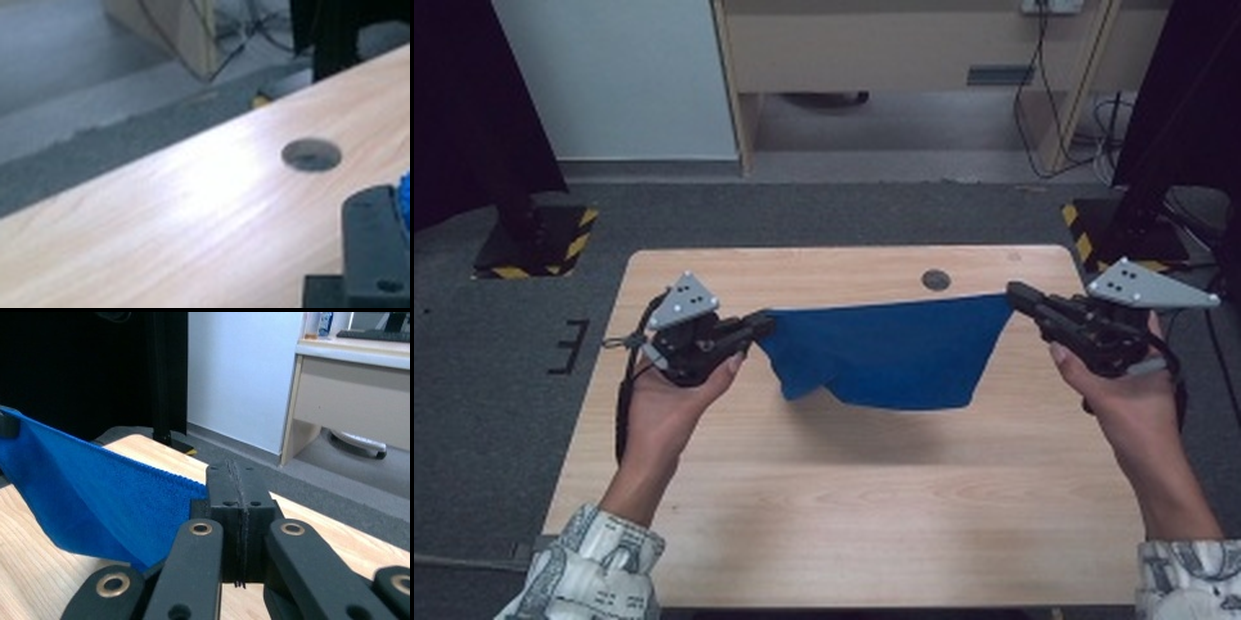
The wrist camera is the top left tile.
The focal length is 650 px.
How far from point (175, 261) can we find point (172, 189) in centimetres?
7.9

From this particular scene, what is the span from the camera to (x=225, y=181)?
1.657 ft

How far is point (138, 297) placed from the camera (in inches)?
16.27

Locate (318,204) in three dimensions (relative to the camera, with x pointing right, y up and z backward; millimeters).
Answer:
(84, -37, -474)

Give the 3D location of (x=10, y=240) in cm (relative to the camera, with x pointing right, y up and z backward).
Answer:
(-12.7, -5.9, -46.7)

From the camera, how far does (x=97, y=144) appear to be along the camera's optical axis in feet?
5.321

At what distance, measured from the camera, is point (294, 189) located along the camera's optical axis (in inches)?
19.37

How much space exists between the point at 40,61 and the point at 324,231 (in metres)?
1.657

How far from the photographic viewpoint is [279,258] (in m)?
0.430

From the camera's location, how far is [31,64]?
6.489 ft

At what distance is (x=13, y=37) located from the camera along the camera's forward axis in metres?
2.125

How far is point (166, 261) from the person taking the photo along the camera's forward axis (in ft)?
1.437

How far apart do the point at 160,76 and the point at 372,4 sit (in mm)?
621

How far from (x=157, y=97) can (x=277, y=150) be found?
1279 mm

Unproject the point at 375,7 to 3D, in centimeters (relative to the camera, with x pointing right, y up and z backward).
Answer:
(44.9, 38.7, -168.6)

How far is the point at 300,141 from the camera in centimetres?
54.3

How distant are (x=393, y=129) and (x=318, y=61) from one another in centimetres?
119.0
